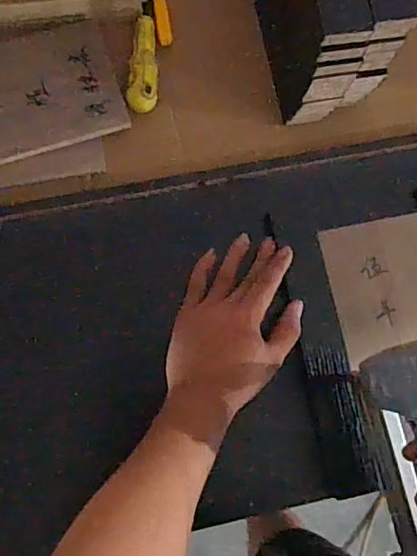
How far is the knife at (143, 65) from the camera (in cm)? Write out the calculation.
Edges: (145, 3), (144, 114)
True size across the line of sight ≈ 12.5 cm
Apparent size = √((145 − 144)² + (114 − 3)²) = 111 px
Focal length ≈ 550 px
Distance = focal length × true size / apparent size = 550 × 12.5 / 111 = 61.9 cm
